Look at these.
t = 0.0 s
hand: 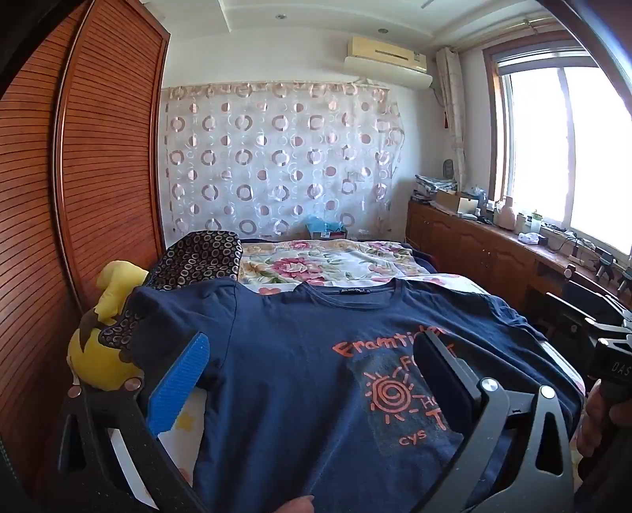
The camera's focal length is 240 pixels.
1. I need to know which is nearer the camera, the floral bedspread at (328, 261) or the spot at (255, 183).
The floral bedspread at (328, 261)
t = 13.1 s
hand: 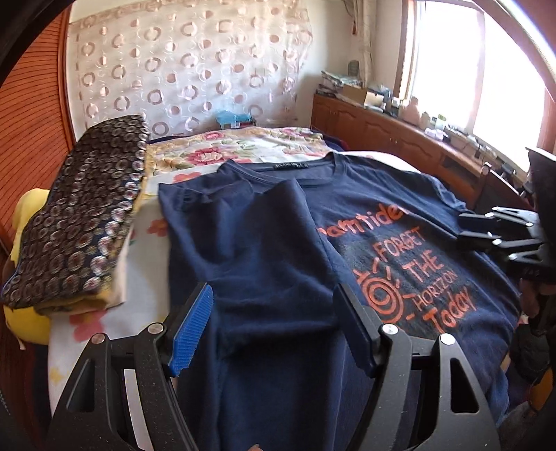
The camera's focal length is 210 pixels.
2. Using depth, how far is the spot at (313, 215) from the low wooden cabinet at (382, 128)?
Approx. 59.6 inches
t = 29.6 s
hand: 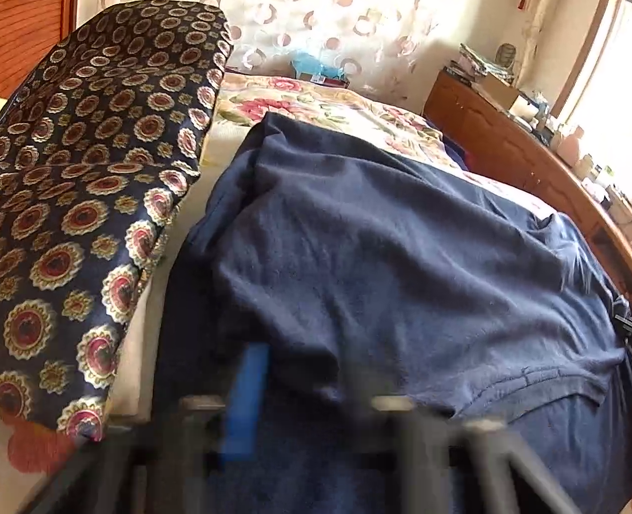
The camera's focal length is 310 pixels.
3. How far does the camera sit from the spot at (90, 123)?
Approx. 4.6 inches
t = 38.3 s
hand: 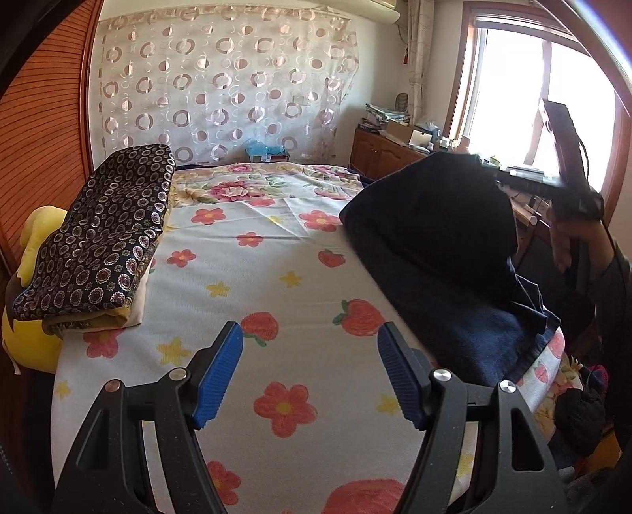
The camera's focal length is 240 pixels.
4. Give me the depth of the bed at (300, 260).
Approx. 11.5 inches
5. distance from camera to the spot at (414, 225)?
Approx. 11.7 inches
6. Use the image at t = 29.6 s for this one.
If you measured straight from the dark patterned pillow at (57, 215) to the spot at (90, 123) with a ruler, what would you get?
Approx. 2.7 inches
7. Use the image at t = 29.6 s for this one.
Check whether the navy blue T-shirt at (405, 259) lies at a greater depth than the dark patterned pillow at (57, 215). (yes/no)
Yes
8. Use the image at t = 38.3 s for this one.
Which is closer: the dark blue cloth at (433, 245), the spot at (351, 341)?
The spot at (351, 341)
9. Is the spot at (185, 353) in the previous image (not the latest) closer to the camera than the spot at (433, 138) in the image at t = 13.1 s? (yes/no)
Yes
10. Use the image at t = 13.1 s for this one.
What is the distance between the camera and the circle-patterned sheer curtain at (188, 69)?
Approx. 52.0 inches
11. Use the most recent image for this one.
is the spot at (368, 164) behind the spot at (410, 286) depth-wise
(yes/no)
Yes
